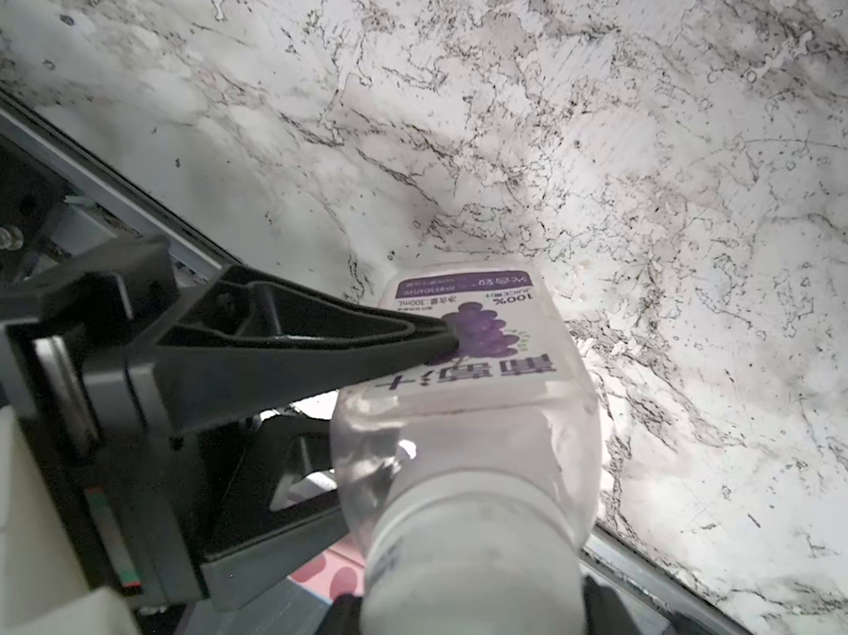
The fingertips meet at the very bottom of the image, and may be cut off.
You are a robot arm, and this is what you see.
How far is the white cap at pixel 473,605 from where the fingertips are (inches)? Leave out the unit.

0.7

